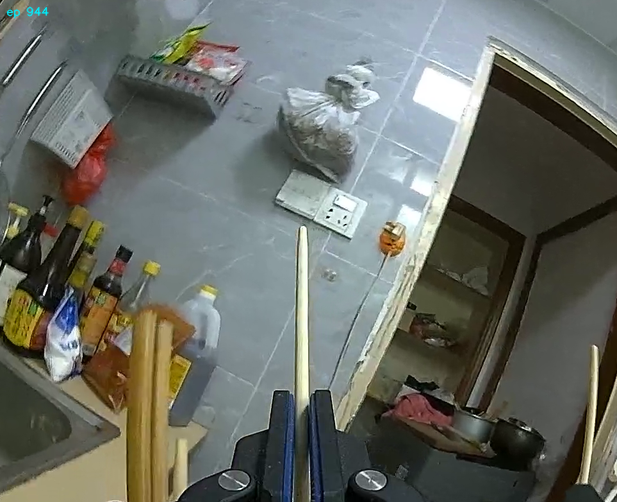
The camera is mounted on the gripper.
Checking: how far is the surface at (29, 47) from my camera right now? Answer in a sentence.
The camera sees the surface at (29, 47) at a depth of 48.8 centimeters.
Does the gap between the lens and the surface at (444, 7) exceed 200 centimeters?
No
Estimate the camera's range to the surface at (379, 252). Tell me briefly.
The surface at (379, 252) is at a depth of 79.6 centimeters.
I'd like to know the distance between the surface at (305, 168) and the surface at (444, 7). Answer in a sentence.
The distance separating the surface at (305, 168) and the surface at (444, 7) is roughly 73.2 centimeters.
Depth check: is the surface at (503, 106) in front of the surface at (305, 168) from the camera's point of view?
No
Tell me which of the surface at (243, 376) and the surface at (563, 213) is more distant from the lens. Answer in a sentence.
In terms of distance to the camera, between the surface at (243, 376) and the surface at (563, 213) the larger belongs to the surface at (563, 213).
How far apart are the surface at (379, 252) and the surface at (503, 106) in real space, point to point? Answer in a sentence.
The estimated distance from the surface at (503, 106) to the surface at (379, 252) is 113.0 centimeters.
